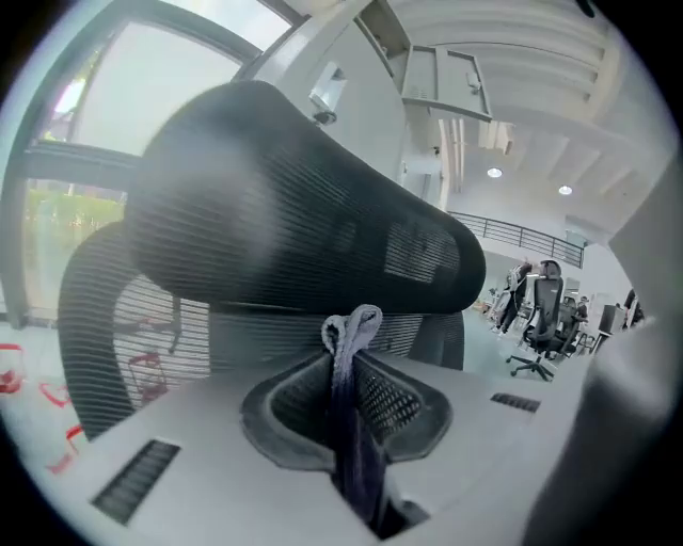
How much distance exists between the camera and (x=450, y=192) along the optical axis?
18.772 ft

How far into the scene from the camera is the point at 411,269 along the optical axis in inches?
7.22

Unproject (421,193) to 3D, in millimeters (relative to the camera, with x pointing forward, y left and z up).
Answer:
(606, -338, 324)

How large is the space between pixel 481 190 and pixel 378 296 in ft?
26.466

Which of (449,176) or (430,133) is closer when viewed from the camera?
(430,133)

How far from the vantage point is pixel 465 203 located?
5.459 metres

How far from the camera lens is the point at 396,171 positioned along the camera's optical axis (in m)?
0.379

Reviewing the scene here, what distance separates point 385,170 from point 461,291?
0.994 feet

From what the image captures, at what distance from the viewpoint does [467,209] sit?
5460 millimetres

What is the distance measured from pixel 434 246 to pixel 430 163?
751 mm

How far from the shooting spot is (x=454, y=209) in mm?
5769

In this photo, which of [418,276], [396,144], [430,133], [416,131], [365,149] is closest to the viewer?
[418,276]

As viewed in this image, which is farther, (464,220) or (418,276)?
(464,220)

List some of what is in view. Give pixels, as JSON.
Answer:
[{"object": "dark cloth", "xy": [352, 331]}, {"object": "curved headrest", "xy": [298, 213]}]

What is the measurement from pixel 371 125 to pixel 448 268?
0.299m

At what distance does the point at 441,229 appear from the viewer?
204 millimetres

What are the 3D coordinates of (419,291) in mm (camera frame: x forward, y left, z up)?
(199, -103, -28)

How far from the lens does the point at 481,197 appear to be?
197.53 inches
